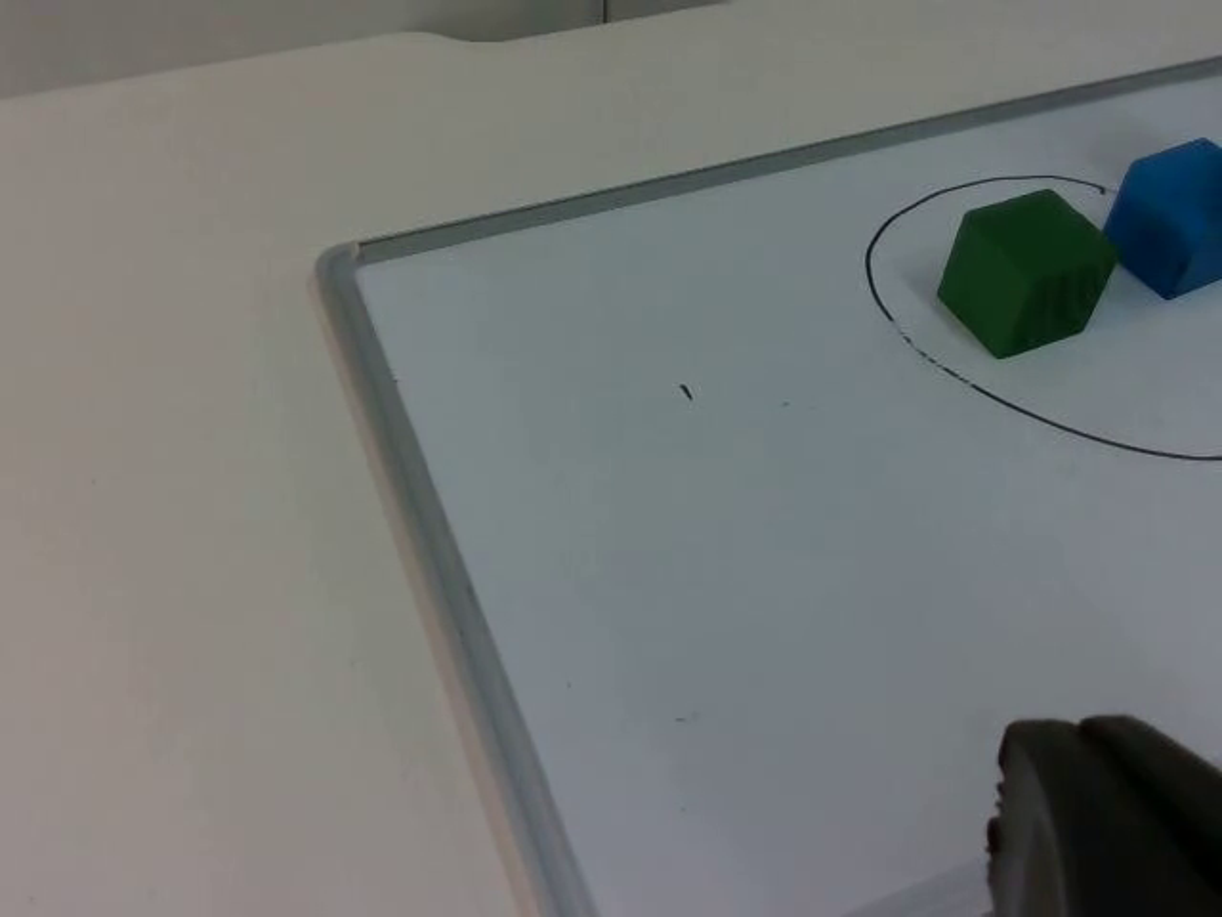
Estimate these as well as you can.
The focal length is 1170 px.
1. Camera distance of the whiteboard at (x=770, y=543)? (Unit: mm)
Roughly 472 millimetres.
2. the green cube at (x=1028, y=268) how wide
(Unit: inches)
About 3.1 inches, judging by the image.
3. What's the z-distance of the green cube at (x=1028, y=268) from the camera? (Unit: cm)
Somewhere near 50.9 centimetres.
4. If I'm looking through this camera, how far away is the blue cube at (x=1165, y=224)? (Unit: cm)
That's 53.9 centimetres.
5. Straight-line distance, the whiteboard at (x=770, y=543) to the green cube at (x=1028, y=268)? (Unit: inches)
Approximately 6.7 inches.
